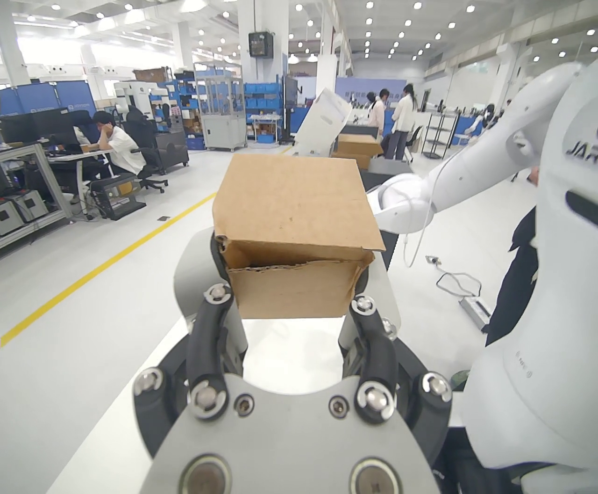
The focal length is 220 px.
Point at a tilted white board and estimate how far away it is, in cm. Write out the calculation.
Pixel: (327, 117)
Edges: (304, 118), (337, 135)
Apparent size = √((337 − 304)² + (135 − 118)²) = 37 px
Actual size ≈ 20.0 cm
Distance from the camera = focal length × actual size ÷ apparent size = 220 × 20.0 ÷ 37 = 118.9 cm
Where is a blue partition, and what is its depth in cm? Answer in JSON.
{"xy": [70, 95], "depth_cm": 415.4}
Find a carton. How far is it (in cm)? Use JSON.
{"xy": [294, 211], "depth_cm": 10.7}
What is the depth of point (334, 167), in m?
0.133
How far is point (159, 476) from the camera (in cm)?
4.5
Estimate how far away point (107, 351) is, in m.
1.241
